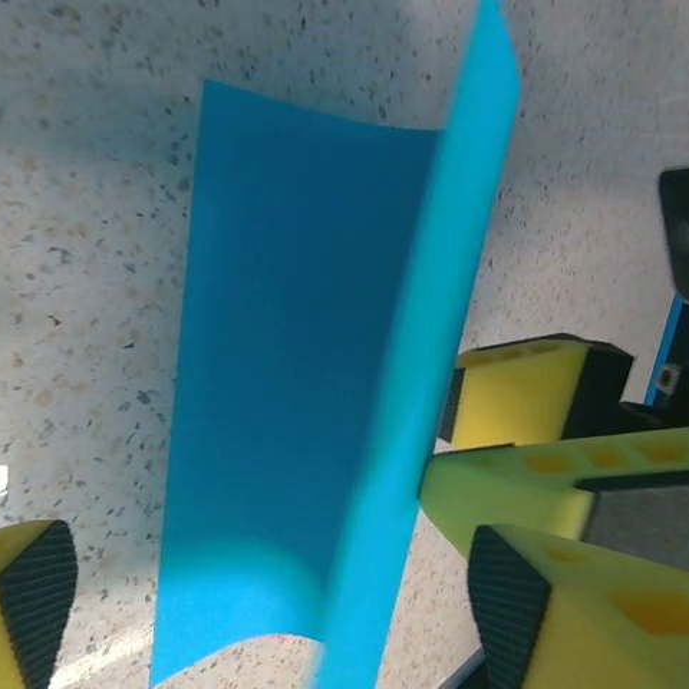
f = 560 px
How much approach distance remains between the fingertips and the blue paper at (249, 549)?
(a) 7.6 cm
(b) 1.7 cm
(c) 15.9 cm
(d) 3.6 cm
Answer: (a) 7.6 cm
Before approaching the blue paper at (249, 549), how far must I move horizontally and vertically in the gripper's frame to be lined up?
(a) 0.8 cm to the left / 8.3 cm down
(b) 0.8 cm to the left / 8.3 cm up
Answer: (a) 0.8 cm to the left / 8.3 cm down
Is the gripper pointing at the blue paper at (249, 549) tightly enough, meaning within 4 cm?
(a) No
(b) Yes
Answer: (a) No
